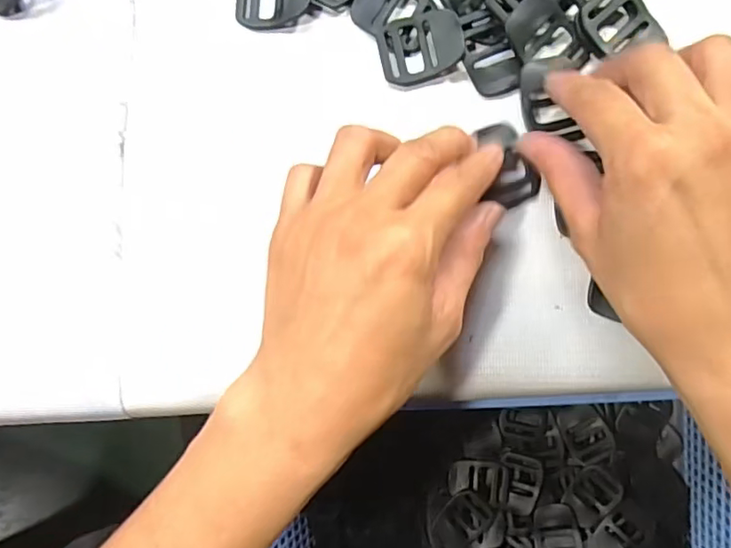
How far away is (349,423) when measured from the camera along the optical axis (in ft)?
0.647

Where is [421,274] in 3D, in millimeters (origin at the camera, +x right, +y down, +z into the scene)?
(19, 0, 193)

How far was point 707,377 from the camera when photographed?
0.600ft

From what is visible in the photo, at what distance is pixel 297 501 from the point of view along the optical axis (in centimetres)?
20.2

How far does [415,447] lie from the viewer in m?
0.377

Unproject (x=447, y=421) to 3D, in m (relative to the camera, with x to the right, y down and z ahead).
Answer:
(0.055, 0.098, 0.375)

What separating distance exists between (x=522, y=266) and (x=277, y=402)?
4.78 inches

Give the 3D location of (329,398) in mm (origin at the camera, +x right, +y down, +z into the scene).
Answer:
(-12, 42, 195)

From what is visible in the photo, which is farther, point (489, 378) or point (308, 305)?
point (489, 378)

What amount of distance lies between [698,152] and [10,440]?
1233 millimetres

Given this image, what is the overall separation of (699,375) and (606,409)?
189mm

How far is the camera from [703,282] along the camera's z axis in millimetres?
176

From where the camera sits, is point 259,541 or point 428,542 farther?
point 428,542

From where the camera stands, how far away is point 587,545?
35.3 cm

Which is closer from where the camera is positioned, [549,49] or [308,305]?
[308,305]

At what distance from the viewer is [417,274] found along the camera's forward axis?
193mm

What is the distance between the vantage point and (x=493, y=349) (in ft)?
0.815

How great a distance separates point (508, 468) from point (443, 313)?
19.7 cm

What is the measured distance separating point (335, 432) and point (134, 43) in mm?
217

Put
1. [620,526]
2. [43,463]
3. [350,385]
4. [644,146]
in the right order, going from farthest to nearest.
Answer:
[43,463], [620,526], [350,385], [644,146]

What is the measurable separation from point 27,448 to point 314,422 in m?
1.122

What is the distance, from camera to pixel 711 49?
19.2 cm

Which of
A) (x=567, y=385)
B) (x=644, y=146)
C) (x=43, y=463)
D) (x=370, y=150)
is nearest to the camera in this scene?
(x=644, y=146)
